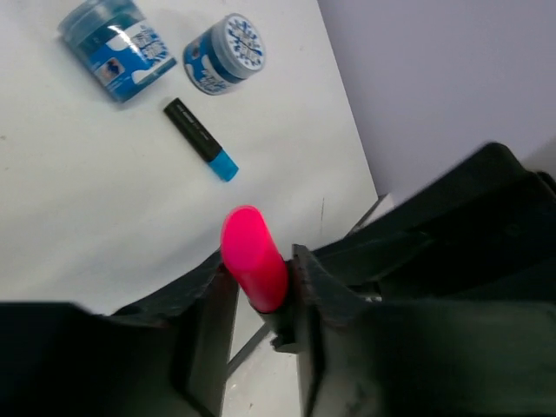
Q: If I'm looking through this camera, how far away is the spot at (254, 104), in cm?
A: 47.1 cm
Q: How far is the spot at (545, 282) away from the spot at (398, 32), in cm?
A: 65.9 cm
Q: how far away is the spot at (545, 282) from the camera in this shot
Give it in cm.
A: 11.9 cm
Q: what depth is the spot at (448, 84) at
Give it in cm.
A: 63.7 cm
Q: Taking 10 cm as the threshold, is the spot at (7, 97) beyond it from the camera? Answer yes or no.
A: yes
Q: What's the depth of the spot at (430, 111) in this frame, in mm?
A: 670 mm
